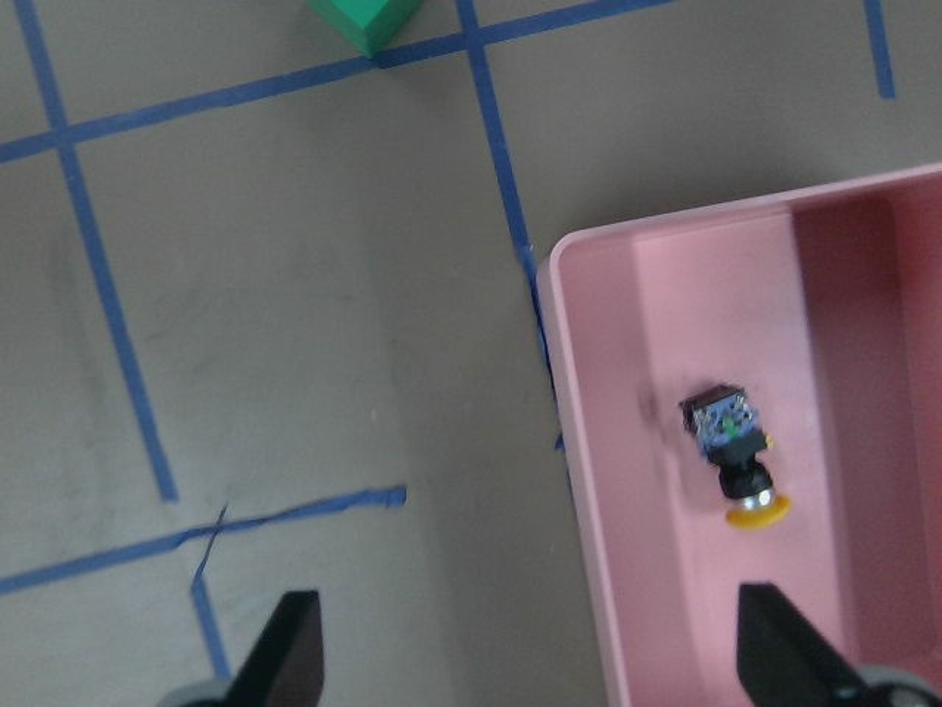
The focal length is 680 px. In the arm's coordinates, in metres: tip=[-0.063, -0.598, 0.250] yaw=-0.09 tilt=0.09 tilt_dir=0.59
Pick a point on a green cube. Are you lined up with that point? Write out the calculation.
Green cube: at (368, 22)
Going straight down, the gripper lands at: (469, 433)
Offset right in the image ≈ -0.048 m
Offset up in the image ≈ 0.214 m
Image right, in the arm's axes = (cos(yaw), sin(yaw)) = (cos(-0.09), sin(-0.09)) = (0.996, -0.090)
Image up, in the arm's axes = (-sin(yaw), cos(yaw)) = (0.090, 0.996)
Move = offset right * image right + offset up * image up = -0.048 * (0.996, -0.090) + 0.214 * (0.090, 0.996) = (-0.029, 0.217) m
Goal = tip + move = (-0.063, -0.598) + (-0.029, 0.217) = (-0.092, -0.381) m
Length of the move = sqrt((-0.029)^2 + 0.217^2) = 0.219 m
Lined up (within 0.02 m)? 0.219 >= 0.02, so no
